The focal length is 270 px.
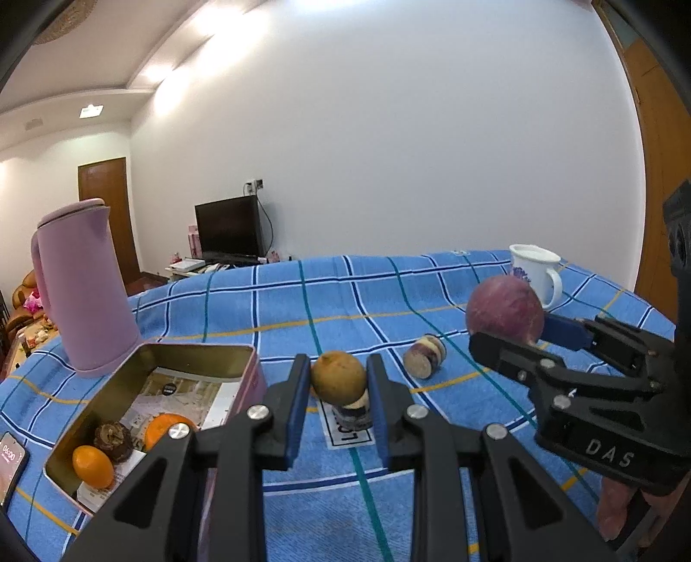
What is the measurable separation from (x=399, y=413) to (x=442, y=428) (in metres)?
0.016

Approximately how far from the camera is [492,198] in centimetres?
110.0

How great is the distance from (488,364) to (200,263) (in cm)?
230.2

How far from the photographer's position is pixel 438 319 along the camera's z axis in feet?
1.175

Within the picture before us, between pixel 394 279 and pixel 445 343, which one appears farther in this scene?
pixel 394 279

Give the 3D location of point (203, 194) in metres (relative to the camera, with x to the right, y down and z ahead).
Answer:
(-1.251, -0.934, 2.082)

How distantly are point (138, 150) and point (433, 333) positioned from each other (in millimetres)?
4325

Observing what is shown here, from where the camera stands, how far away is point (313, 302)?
0.395 metres

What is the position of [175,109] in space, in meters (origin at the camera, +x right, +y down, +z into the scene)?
(-1.816, -2.070, 1.956)

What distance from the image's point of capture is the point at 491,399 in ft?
0.672

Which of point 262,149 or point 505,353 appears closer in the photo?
point 505,353

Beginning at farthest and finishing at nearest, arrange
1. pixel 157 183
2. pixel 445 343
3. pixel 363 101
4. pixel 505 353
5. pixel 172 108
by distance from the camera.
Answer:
1. pixel 157 183
2. pixel 172 108
3. pixel 363 101
4. pixel 445 343
5. pixel 505 353

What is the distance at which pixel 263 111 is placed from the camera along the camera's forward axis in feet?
4.973

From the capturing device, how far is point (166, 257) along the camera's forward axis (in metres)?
2.791

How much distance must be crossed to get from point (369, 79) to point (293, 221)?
3.463 ft

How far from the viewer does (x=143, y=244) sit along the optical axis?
3.106m

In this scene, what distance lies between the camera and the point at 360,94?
1.202 meters
